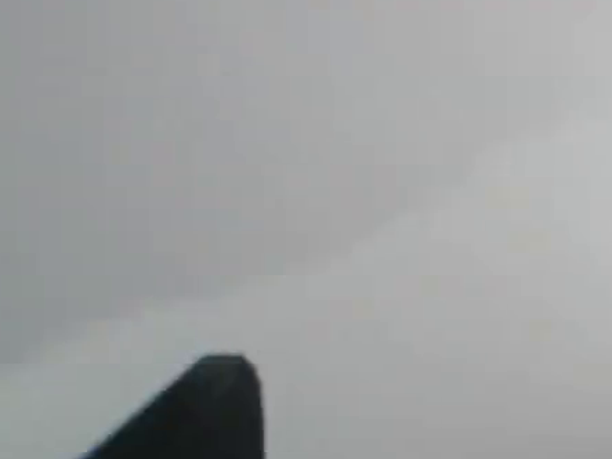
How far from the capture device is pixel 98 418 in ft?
1.204

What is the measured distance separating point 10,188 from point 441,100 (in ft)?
0.429

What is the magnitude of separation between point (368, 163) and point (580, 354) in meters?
0.087

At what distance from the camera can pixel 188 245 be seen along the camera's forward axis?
0.381m

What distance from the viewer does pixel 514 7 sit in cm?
39.9

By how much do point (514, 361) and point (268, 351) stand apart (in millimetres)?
71

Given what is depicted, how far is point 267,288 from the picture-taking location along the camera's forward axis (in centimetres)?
37.5

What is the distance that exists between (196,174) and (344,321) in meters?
0.064

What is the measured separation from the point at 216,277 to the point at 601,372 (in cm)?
11.7

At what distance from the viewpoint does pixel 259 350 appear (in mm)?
370

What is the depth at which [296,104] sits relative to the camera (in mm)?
393

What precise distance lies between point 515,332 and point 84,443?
0.124m

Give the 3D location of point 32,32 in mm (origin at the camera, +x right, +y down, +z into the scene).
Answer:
(-84, -62, 404)

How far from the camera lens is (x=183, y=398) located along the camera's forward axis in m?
0.111

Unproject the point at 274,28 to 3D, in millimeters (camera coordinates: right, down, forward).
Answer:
(-10, -64, 401)

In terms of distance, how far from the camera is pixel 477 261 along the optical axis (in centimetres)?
37.4

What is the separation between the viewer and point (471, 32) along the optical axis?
0.397 metres

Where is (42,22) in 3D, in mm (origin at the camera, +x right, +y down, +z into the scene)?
(-81, -65, 405)
